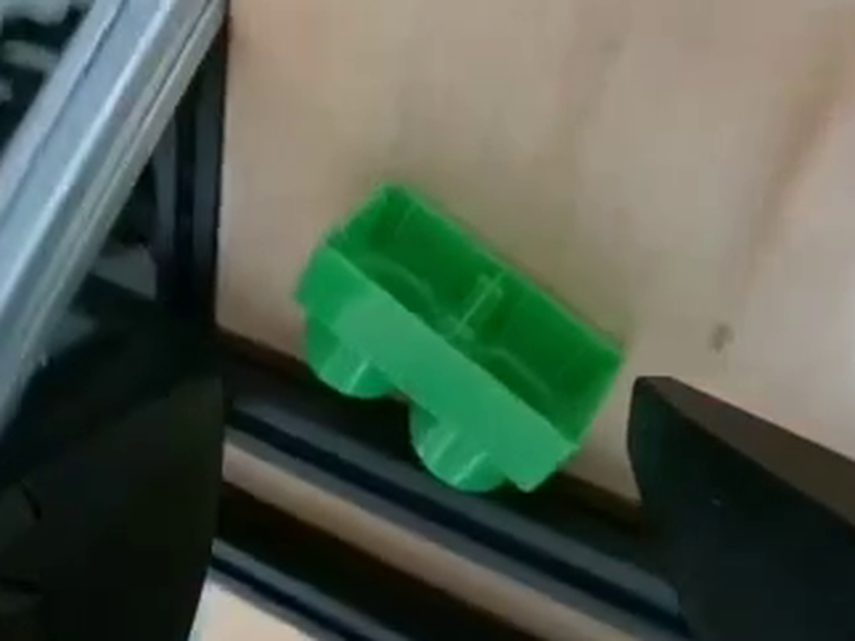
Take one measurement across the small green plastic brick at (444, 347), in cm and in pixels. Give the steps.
True size ~ 6.2 cm
Edges: (316, 252), (577, 447)
Apparent size = sqrt((577 - 316)**2 + (447 - 252)**2) = 326 px
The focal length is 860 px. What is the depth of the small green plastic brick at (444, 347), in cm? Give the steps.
Distance = focal length * true size / apparent size = 860 * 6.2 / 326 = 16.4 cm
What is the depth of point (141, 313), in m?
0.22
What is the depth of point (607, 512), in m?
0.19
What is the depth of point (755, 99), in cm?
14.7
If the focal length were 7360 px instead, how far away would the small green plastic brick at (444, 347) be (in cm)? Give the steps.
Distance = focal length * true size / apparent size = 7360 * 6.2 / 326 = 140.0 cm
